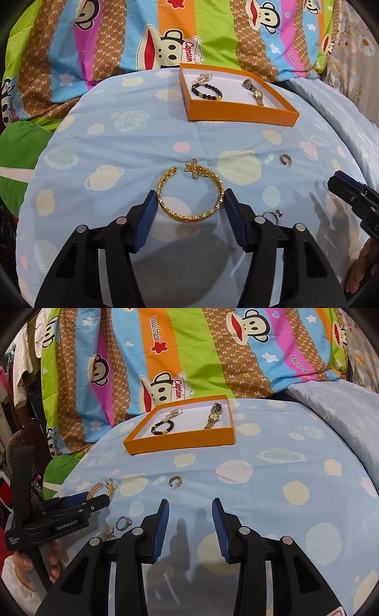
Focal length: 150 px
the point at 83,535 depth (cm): 16.1
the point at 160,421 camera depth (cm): 35.9
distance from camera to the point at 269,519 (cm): 12.6
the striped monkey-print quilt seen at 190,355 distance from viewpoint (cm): 44.0
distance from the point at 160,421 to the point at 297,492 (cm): 33.4
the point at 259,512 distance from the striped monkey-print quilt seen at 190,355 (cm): 56.5
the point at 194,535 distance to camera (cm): 13.6
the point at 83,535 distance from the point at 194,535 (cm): 17.2
